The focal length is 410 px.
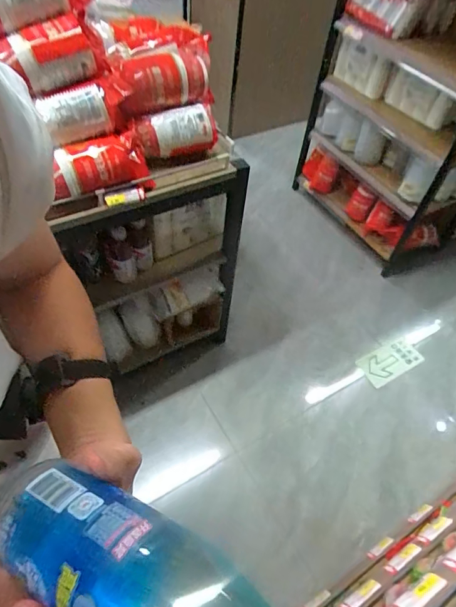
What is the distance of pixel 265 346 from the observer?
1.790m

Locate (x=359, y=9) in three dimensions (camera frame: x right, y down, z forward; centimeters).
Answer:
(44.4, -99.8, 140.4)

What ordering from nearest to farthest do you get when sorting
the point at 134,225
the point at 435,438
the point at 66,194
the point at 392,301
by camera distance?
1. the point at 66,194
2. the point at 134,225
3. the point at 435,438
4. the point at 392,301

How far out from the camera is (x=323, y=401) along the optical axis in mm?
1628

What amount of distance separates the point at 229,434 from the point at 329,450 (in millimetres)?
373

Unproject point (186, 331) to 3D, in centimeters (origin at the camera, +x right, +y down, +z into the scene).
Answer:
(-15.3, 10.7, 155.2)

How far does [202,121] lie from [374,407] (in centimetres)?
129.4

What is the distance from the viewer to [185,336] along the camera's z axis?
155.7 centimetres

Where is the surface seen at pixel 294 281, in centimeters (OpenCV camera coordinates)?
(32.1, -10.8, 201.2)

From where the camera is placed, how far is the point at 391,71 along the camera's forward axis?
1.535 meters

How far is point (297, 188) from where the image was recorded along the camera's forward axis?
7.258ft

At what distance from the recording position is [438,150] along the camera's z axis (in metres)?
1.593

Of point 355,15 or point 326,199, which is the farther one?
point 326,199

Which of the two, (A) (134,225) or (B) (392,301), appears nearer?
(A) (134,225)

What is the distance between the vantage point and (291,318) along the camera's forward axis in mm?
1896

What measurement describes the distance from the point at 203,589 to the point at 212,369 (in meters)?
1.520

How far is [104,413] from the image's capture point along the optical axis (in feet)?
1.252

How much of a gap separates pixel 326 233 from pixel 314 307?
44.7cm

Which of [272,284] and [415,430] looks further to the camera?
[272,284]

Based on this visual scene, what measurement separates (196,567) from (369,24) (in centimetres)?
171.3

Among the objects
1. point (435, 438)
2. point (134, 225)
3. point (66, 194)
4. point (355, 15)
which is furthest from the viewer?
point (435, 438)

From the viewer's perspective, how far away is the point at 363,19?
1.420 m

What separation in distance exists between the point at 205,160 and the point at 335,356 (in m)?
1.065
